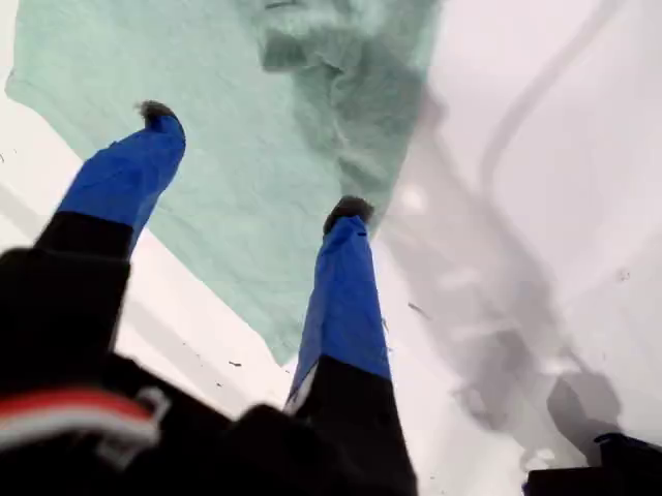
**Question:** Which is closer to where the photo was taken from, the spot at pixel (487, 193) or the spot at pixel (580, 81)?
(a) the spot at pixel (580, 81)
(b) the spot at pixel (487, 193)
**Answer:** a

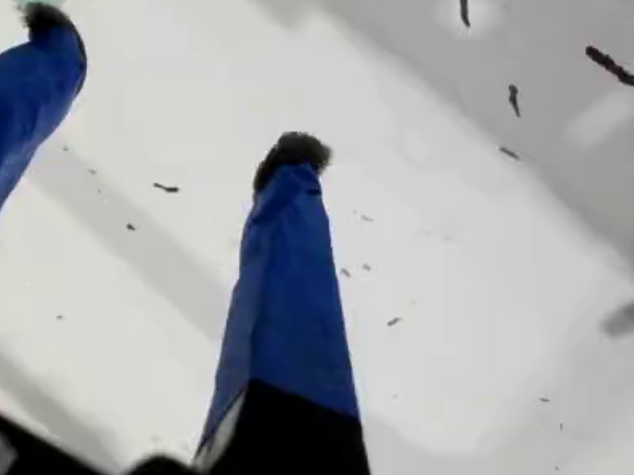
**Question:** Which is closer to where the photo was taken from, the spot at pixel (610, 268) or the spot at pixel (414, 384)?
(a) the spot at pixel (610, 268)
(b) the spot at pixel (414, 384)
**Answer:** a

